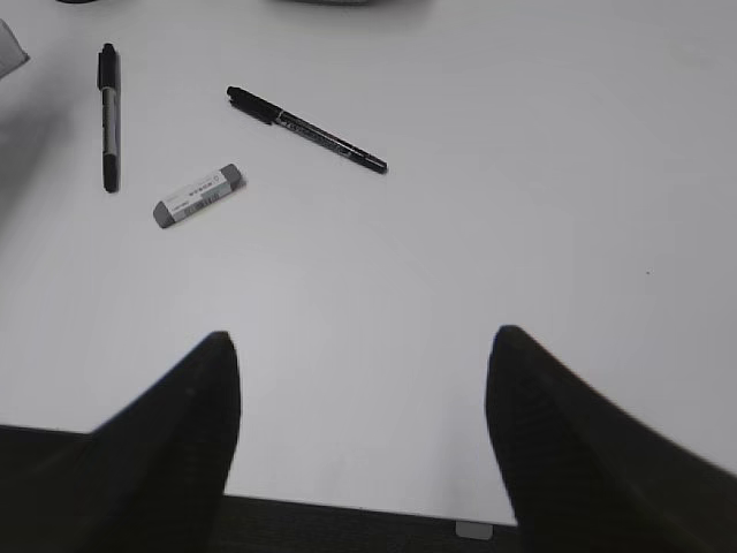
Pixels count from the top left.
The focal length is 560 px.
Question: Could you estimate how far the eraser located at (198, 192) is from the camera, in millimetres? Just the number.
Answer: 386

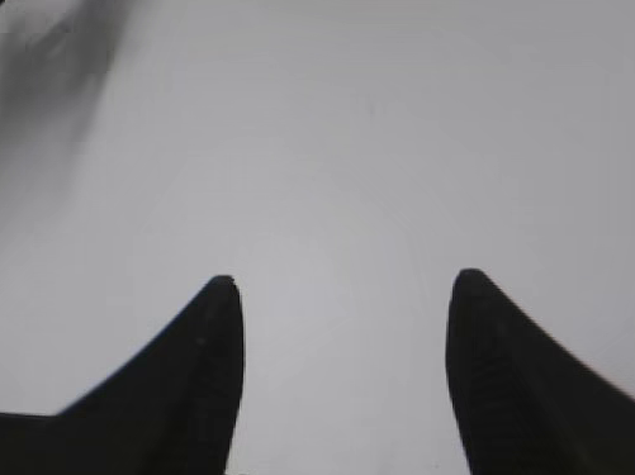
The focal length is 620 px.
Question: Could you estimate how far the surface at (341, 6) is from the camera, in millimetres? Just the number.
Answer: 460

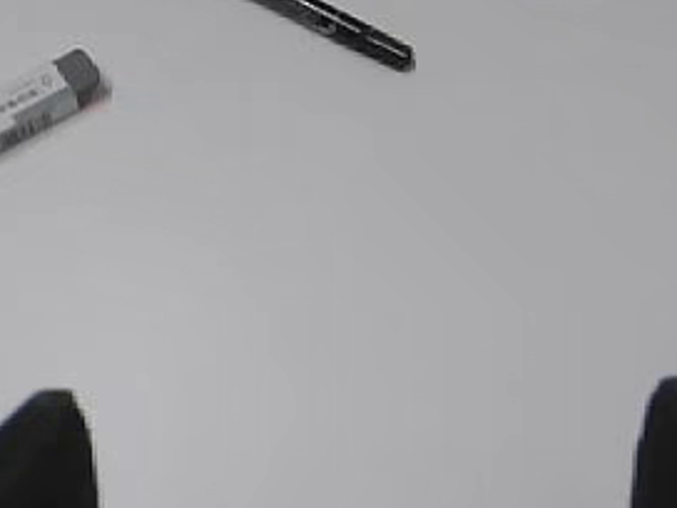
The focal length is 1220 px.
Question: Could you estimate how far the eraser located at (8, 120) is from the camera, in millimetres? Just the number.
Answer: 390

